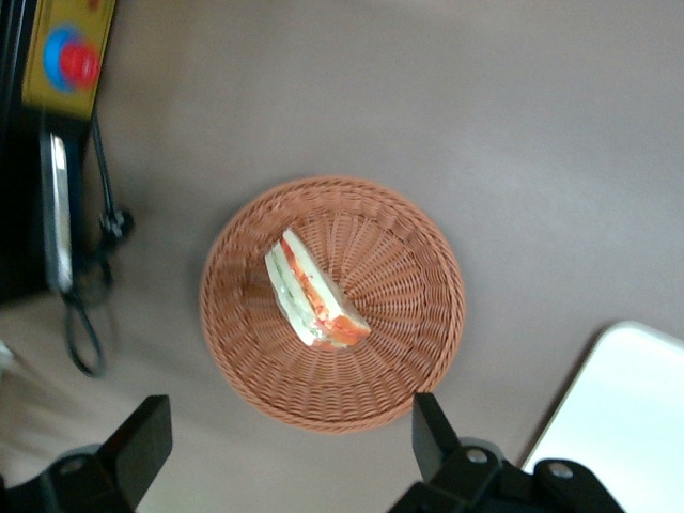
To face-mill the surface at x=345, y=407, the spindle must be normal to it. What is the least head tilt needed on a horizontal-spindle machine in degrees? 37
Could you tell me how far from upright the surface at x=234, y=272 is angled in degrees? 33
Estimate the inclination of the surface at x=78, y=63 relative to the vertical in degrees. 8
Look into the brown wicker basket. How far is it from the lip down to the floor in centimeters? 4.3
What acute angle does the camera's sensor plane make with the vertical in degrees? 81
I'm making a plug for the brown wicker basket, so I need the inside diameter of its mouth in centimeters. 27.4
